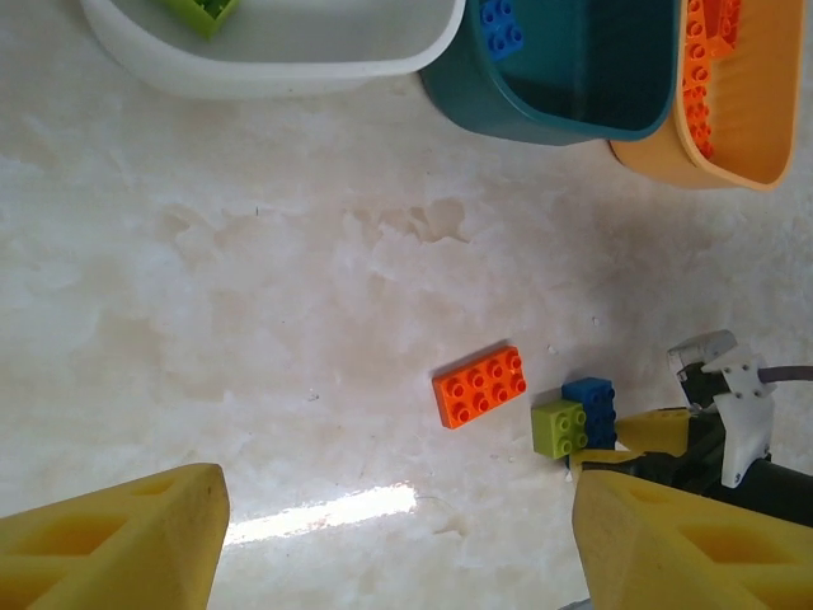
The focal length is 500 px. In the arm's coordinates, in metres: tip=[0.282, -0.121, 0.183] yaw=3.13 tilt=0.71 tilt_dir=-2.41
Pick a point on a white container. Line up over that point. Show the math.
White container: pixel (281, 47)
Spot straight below the gripper: (209, 380)
Offset right in the picture: about 0.030 m
Offset up in the picture: about 0.164 m
Picture right, in the arm's axes = (cos(yaw), sin(yaw)) = (cos(3.13), sin(3.13)) = (-1.000, 0.012)
Picture up, in the arm's axes = (-sin(yaw), cos(yaw)) = (-0.012, -1.000)
Move = offset right * picture right + offset up * picture up = 0.030 * (-1.000, 0.012) + 0.164 * (-0.012, -1.000) = (-0.032, -0.164) m
New position = tip + move = (0.282, -0.121) + (-0.032, -0.164) = (0.250, -0.285) m
Length of the move = sqrt((-0.032)^2 + (-0.164)^2) = 0.167 m
Already lined up (within 0.02 m)? 0.167 >= 0.02, so no
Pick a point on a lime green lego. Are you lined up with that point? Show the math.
Lime green lego: pixel (557, 422)
Spot straight below the gripper: (209, 380)
Offset right in the picture: about 0.216 m
Offset up in the picture: about -0.039 m
Picture right, in the arm's axes = (cos(yaw), sin(yaw)) = (cos(3.13), sin(3.13)) = (-1.000, 0.012)
Picture up, in the arm's axes = (-sin(yaw), cos(yaw)) = (-0.012, -1.000)
Move = offset right * picture right + offset up * picture up = 0.216 * (-1.000, 0.012) + (-0.039) * (-0.012, -1.000) = (-0.216, 0.042) m
New position = tip + move = (0.282, -0.121) + (-0.216, 0.042) = (0.066, -0.079) m
Length of the move = sqrt((-0.216)^2 + 0.042^2) = 0.220 m
Lined up (within 0.02 m)? 0.220 >= 0.02, so no
